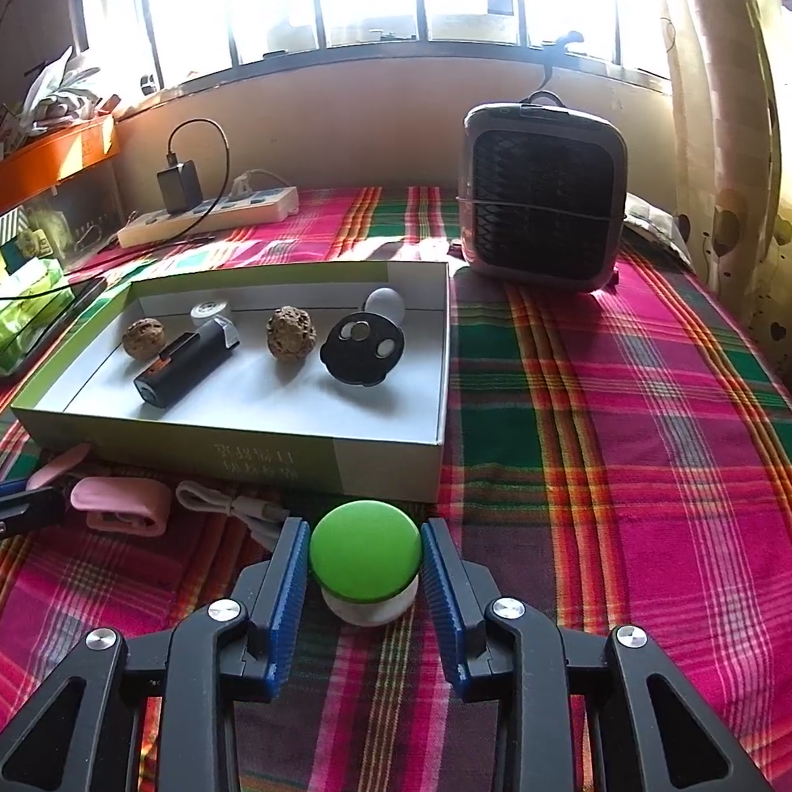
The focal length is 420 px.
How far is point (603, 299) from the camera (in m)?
0.264
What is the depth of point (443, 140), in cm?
46.8
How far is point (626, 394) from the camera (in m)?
0.193
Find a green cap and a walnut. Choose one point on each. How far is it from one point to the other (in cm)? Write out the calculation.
Green cap: at (365, 546), depth ≈ 11.4 cm
Walnut: at (289, 329), depth ≈ 21.5 cm
Difference in the image plane ≈ 9.3 cm
Depth difference = 21.5 - 11.4 = 10.1 cm
Distance = sqrt(difference in the image plane^2 + depth difference^2) = sqrt(9.3^2 + 10.1^2) = 13.7 cm
